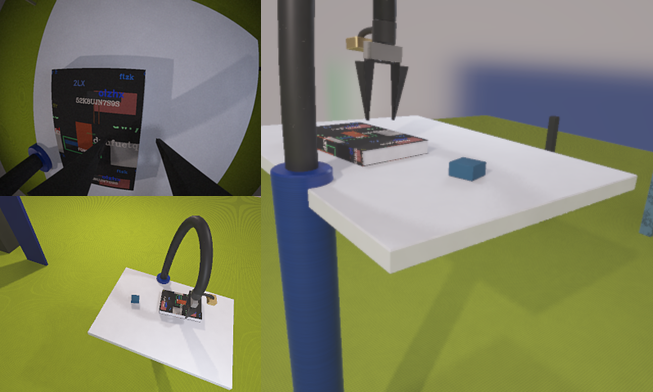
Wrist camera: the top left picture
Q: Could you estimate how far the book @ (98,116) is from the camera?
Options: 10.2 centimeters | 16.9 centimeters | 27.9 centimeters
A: 16.9 centimeters
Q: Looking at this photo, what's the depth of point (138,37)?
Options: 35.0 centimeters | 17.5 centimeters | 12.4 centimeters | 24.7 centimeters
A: 17.5 centimeters
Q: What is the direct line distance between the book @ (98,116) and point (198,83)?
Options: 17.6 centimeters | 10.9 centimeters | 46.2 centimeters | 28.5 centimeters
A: 17.6 centimeters
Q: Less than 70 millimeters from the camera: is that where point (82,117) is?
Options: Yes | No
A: No
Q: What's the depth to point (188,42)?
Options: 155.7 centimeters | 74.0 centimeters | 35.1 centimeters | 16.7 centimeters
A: 16.7 centimeters
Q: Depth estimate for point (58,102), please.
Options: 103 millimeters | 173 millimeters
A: 173 millimeters
